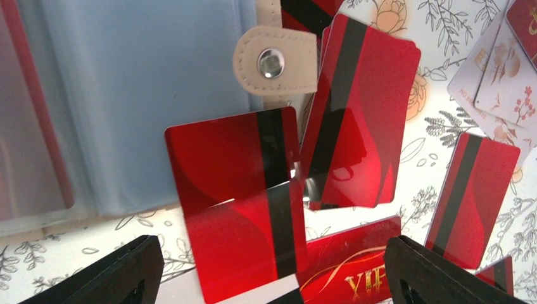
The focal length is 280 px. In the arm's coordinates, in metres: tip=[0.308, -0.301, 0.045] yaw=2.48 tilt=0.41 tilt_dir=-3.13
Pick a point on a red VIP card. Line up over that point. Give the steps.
Red VIP card: pixel (233, 153)
Where the gripper would land: (253, 216)
Offset right in the picture ≈ -0.008 m
Offset up in the picture ≈ 0.030 m
Picture right, in the arm's axes = (cos(yaw), sin(yaw)) = (cos(2.48), sin(2.48)) = (-0.789, 0.614)
Picture up, in the arm's axes = (-sin(yaw), cos(yaw)) = (-0.614, -0.789)
Move = offset right × picture right + offset up × picture up = -0.008 × (-0.789, 0.614) + 0.030 × (-0.614, -0.789) = (-0.012, -0.029) m
New position = tip + move = (0.308, -0.301) + (-0.012, -0.029) = (0.296, -0.330) m
Length of the move = √((-0.012)² + (-0.029)²) = 0.031 m
Lined up before the move (within 0.02 m)? 0.031 ≥ 0.02, so no
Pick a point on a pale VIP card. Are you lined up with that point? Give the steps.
Pale VIP card: pixel (508, 133)
Where the gripper would land: (253, 216)
Offset right in the picture ≈ 0.165 m
Offset up in the picture ≈ 0.029 m
Picture right, in the arm's axes = (cos(yaw), sin(yaw)) = (cos(2.48), sin(2.48)) = (-0.789, 0.614)
Picture up, in the arm's axes = (-sin(yaw), cos(yaw)) = (-0.614, -0.789)
Move = offset right × picture right + offset up × picture up = 0.165 × (-0.789, 0.614) + 0.029 × (-0.614, -0.789) = (-0.148, 0.078) m
New position = tip + move = (0.308, -0.301) + (-0.148, 0.078) = (0.160, -0.223) m
Length of the move = √((-0.148)² + 0.078²) = 0.167 m
Lined up (within 0.02 m)? 0.167 ≥ 0.02, so no
